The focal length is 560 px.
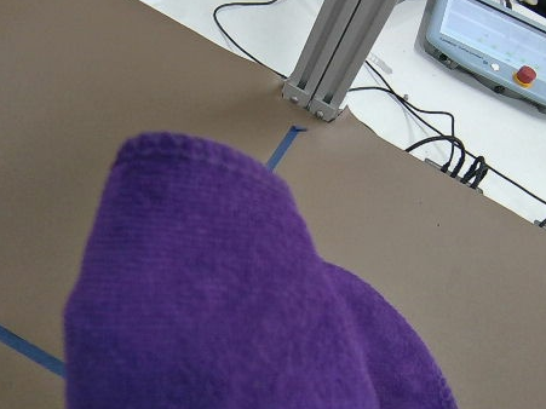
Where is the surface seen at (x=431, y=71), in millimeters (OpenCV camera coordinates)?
(262, -219, 936)

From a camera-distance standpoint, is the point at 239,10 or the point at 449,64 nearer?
the point at 239,10

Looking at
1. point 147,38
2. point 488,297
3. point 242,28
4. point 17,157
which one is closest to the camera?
point 17,157

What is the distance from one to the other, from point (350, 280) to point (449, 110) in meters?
0.78

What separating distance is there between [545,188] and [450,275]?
381 millimetres

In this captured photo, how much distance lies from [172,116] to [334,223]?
7.81 inches

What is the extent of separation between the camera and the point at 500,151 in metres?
0.87

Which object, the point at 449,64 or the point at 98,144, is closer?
the point at 98,144

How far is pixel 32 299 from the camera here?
1.411ft

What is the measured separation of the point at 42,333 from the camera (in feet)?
1.37

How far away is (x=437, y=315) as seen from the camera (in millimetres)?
535

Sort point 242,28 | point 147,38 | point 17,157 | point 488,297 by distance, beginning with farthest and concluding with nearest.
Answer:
point 242,28 → point 147,38 → point 488,297 → point 17,157

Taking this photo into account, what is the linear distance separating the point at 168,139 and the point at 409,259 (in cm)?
45.8

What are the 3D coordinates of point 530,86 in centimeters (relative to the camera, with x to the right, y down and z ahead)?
(43.0, -19.7, 94.5)

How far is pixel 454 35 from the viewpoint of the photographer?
96.8cm

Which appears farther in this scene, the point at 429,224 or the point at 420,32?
the point at 420,32

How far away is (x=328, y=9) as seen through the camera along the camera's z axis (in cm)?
54.4

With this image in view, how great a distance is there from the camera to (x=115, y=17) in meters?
0.63

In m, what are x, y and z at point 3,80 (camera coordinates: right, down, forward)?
(-0.259, -0.119, 0.540)

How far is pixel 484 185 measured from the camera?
2.662 feet

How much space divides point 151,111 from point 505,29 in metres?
0.75

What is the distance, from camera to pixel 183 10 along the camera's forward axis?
0.85 metres

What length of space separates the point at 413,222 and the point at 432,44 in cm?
46.5
